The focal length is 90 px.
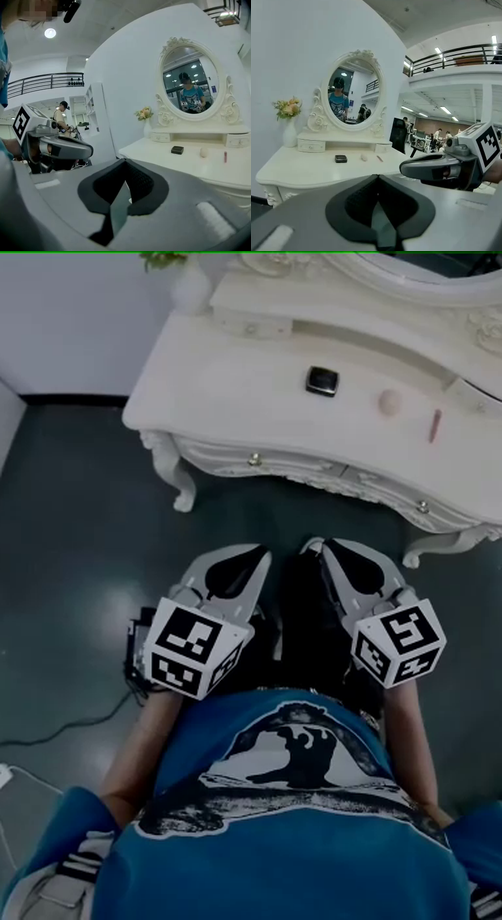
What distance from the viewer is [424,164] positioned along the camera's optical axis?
127 millimetres

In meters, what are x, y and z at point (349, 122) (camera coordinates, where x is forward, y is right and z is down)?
(0.749, -0.225, -0.030)

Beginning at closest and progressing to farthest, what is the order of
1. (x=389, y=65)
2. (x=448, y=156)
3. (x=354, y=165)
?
(x=448, y=156), (x=354, y=165), (x=389, y=65)

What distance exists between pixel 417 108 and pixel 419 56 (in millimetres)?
2439

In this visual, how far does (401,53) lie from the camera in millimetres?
918

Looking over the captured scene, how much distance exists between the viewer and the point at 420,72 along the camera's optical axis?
2855 mm

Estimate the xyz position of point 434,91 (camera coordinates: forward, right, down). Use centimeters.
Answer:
(273.3, 199.0, -121.5)

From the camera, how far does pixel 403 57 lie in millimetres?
942

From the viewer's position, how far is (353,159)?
0.53 meters

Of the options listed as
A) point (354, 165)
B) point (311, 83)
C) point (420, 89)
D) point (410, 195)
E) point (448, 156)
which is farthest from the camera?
point (420, 89)

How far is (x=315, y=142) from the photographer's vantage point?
0.48 m

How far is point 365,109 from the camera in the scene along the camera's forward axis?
816 millimetres

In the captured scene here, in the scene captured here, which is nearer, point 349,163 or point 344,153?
point 349,163

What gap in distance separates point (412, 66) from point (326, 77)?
3.67 metres

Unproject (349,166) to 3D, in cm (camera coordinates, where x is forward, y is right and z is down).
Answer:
(44.0, -14.3, 22.0)

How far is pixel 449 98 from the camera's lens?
2993mm

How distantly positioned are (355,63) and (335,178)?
83.2 cm

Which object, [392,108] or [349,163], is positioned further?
[392,108]

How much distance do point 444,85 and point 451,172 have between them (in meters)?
2.86

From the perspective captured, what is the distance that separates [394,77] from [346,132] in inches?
29.45

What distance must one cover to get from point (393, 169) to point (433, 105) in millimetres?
4435

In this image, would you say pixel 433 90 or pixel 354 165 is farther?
pixel 433 90

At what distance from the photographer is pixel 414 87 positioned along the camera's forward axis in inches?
114.32
